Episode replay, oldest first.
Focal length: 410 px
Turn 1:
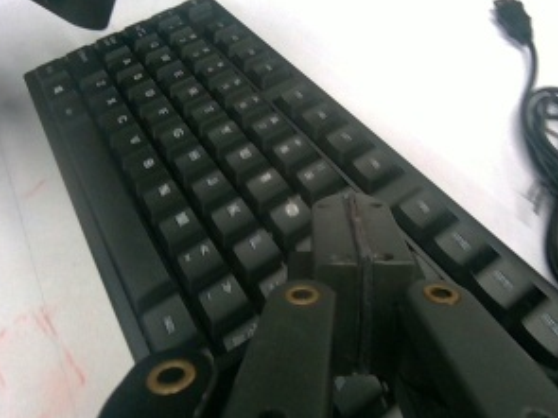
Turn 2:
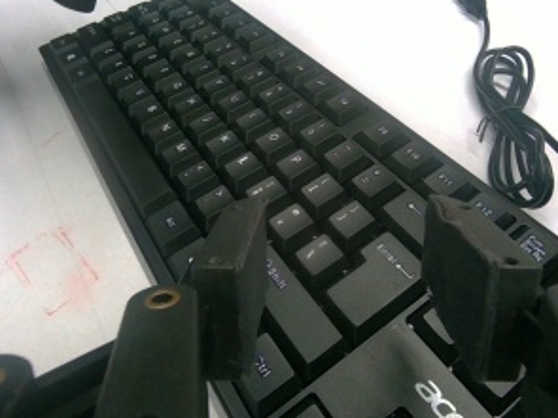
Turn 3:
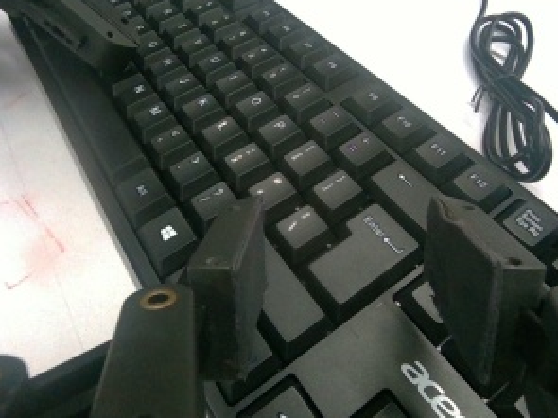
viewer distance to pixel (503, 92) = 18.0 cm
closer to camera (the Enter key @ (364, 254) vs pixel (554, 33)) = the Enter key @ (364, 254)
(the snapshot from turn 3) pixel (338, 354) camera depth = 11.8 cm
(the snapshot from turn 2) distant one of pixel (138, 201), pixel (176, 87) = pixel (176, 87)
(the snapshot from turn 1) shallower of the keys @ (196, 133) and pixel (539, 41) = the keys @ (196, 133)
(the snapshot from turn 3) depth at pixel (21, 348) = 14.9 cm
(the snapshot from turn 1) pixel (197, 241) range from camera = 16.1 cm
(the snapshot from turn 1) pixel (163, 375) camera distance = 5.8 cm
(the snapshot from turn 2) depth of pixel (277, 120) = 20.2 cm
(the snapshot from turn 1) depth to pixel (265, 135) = 18.6 cm
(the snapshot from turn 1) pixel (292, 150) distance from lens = 17.8 cm
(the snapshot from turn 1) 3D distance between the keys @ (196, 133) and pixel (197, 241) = 6.5 cm
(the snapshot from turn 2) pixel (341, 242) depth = 15.3 cm
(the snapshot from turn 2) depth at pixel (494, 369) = 7.1 cm
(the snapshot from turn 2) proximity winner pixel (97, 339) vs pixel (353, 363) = pixel (353, 363)
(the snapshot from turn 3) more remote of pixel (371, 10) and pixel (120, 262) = pixel (371, 10)
